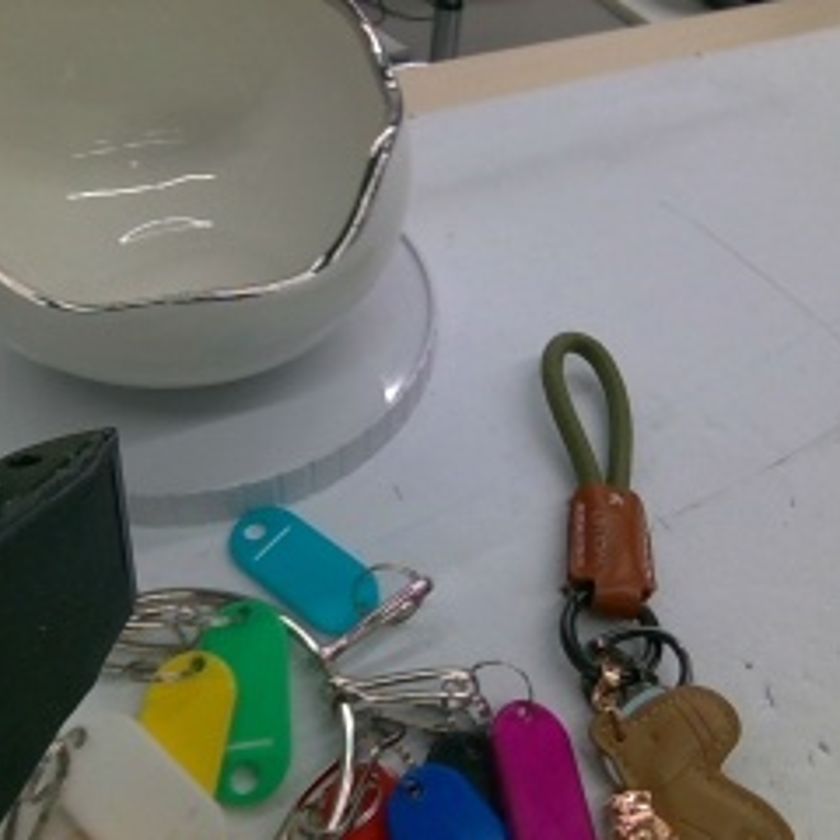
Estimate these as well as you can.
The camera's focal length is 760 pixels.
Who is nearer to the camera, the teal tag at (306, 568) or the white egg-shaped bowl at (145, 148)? teal tag
